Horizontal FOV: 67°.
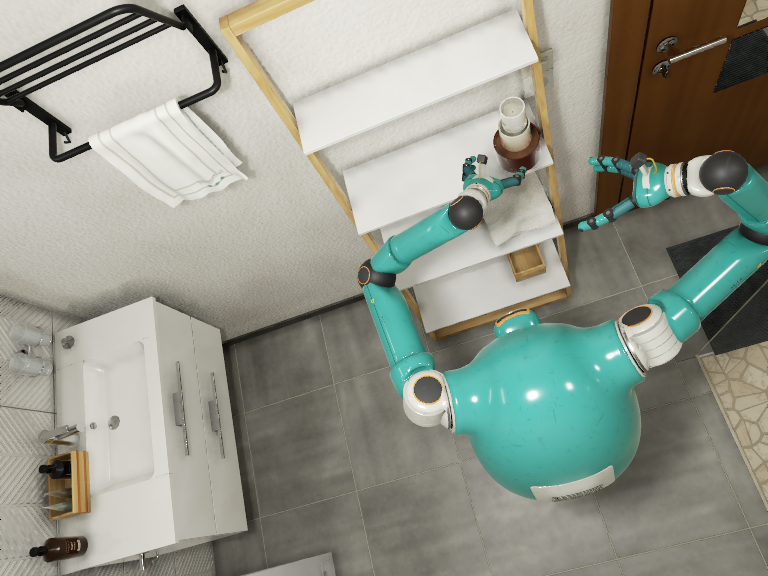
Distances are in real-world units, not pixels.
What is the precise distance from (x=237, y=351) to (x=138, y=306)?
0.853 m

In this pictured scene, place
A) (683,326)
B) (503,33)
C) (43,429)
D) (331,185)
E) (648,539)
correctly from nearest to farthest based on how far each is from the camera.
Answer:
(683,326)
(503,33)
(331,185)
(43,429)
(648,539)

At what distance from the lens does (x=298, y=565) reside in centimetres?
209.6

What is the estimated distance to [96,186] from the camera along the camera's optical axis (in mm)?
1556

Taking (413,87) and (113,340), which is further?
(113,340)

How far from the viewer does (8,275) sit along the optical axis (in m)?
1.844

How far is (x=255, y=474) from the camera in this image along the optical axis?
2.609 meters

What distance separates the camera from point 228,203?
1772 mm

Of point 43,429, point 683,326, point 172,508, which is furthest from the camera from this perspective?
point 43,429

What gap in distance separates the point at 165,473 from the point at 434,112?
1.341 meters

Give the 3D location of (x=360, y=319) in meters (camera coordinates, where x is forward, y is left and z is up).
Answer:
(2.691, 0.108, -0.145)

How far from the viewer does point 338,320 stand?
2722mm

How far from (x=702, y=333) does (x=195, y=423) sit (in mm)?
1914

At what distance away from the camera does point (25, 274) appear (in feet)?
6.108

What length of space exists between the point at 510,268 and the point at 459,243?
385mm

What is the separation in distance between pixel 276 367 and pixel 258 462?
43.0cm

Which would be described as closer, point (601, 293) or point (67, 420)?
point (67, 420)

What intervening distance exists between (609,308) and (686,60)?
3.437 feet

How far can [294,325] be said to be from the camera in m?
2.782

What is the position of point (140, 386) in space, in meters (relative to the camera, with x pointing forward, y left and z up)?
(1.991, 0.828, -0.335)

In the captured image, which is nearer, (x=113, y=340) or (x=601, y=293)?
(x=113, y=340)

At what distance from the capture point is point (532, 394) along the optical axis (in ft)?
3.744

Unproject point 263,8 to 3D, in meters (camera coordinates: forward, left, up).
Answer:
(1.145, 0.236, 0.547)
